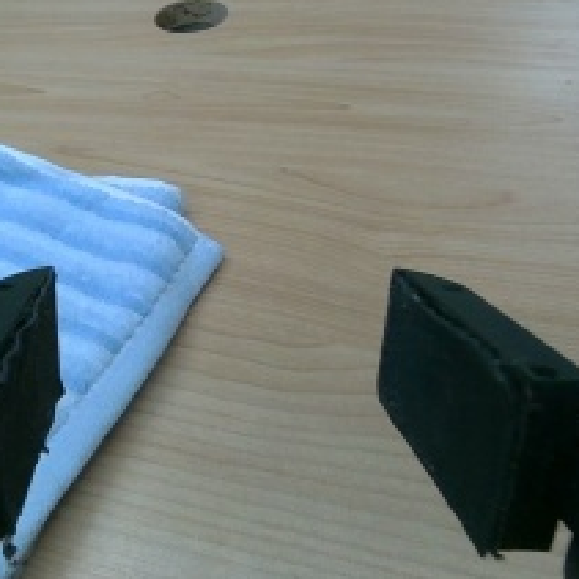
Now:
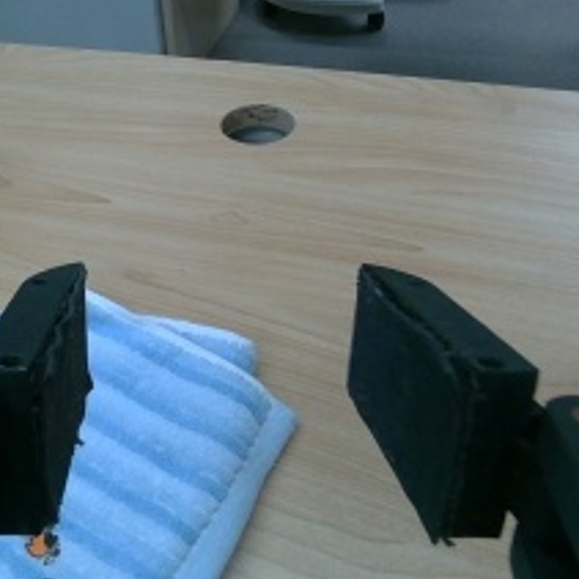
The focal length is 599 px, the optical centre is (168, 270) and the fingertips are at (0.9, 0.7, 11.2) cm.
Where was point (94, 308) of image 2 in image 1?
[21, 167]
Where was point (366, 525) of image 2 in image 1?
[290, 334]
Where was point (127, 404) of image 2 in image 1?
[54, 245]
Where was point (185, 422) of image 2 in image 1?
[110, 254]
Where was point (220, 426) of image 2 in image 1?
[145, 253]
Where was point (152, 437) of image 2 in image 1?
[77, 269]
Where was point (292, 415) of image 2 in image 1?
[220, 249]
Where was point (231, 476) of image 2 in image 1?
[155, 295]
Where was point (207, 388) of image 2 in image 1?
[132, 224]
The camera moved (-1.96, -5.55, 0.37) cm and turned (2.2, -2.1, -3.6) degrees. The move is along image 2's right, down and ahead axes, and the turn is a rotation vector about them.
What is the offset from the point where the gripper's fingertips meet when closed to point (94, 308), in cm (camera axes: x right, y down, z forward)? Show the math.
Same point in image 1: (21, 167)
Lens distortion: small
With the camera's turn undone = (21, 167) rotated by (-2.2, 2.1, 3.6) degrees = (51, 183)
Disparity in y = 183 - 308 = -125 px
Pixels from centre = 183 - 270 = -87 px
Depth = (focal length · move down - pixels from centre · move ahead) / disparity = (599 · (-5.55) - (-87) · 0.37) / (-125) = (-3324.45 - (-32.19)) / (-125) = -3292.26 / (-125) = 26.3 cm
Right of the camera = (x - centre x) · depth / focal length = (94 - 168) · 26.3 / 599 = -3.2 cm
Down from the camera = (y - centre y) · depth / focal length = (308 - 270) · 26.3 / 599 = 1.7 cm
Offset = (right, down, depth) - fingertips = (-3.2, 1.7, 26.3) - (0.9, 0.7, 11.2) = (-4.1, 1.0, 15.1) cm
Between the fingers? no
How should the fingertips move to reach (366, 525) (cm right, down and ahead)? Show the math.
Same point in image 1: (290, 334)
Lens distortion: small
With the camera's turn undone = (290, 334) rotated by (-2.2, 2.1, 3.6) degrees = (309, 366)
Disparity in y = 366 - 525 = -159 px
Pixels from centre = 366 - 270 = 96 px
Depth = (focal length · move down - pixels from centre · move ahead) / disparity = (599 · (-5.55) - 96 · 0.37) / (-159) = (-3324.45 - 35.52) / (-159) = -3359.97 / (-159) = 21.1 cm
Right of the camera = (x - centre x) · depth / focal length = (366 - 168) · 21.1 / 599 = 7.0 cm
Down from the camera = (y - centre y) · depth / focal length = (525 - 270) · 21.1 / 599 = 9.0 cm
Offset = (right, down, depth) - fingertips = (7.0, 9.0, 21.1) - (0.9, 0.7, 11.2) = (6.1, 8.3, 9.9) cm
Between the fingers? no
